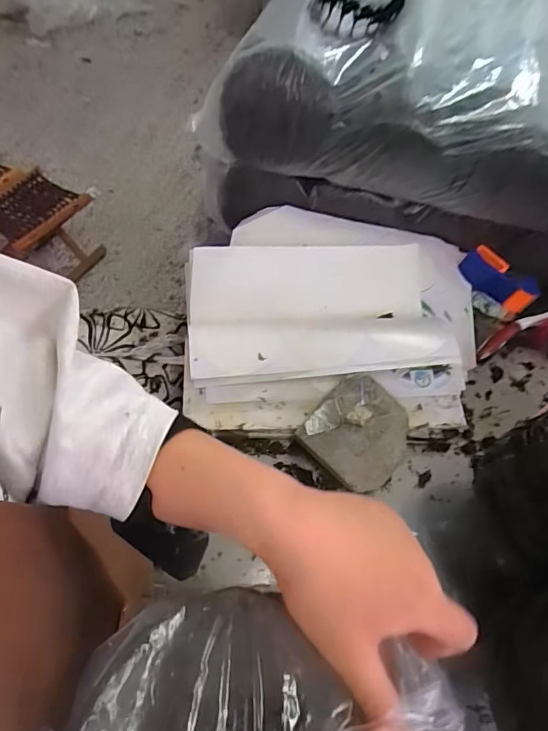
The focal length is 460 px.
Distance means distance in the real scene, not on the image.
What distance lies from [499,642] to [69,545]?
0.480 m

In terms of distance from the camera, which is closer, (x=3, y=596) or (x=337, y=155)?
(x=3, y=596)

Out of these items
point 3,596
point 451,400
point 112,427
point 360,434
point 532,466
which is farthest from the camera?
point 451,400

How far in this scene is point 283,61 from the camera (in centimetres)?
73.4

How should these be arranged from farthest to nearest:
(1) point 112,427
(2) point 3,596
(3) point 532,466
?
(3) point 532,466, (1) point 112,427, (2) point 3,596

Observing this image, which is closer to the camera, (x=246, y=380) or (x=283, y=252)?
(x=246, y=380)

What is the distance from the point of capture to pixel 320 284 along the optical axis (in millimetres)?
827

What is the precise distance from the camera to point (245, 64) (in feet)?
2.523

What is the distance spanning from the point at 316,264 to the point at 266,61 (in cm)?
31.4

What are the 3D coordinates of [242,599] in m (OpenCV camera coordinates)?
(-0.018, 0.133, 0.252)

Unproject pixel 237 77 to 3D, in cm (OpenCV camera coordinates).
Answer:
(-6.1, -45.7, 77.3)

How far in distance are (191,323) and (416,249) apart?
0.439 meters

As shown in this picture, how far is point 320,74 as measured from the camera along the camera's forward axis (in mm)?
723

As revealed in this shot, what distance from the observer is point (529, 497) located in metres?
0.503

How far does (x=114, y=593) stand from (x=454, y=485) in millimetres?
552

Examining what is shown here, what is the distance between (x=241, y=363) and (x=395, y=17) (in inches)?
24.77

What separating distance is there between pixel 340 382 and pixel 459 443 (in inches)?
8.75

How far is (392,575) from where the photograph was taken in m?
0.231

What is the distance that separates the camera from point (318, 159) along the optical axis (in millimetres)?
802

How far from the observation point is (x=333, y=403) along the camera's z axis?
707 millimetres

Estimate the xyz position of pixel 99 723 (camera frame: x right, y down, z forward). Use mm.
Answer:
(-86, 175, 209)

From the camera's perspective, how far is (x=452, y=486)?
71.1cm
